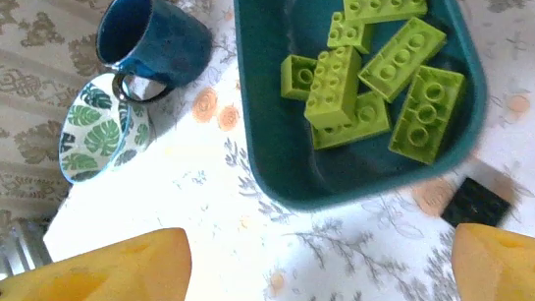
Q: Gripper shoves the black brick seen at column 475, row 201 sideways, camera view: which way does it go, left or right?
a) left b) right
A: b
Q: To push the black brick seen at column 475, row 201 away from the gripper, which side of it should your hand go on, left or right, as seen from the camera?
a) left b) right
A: a
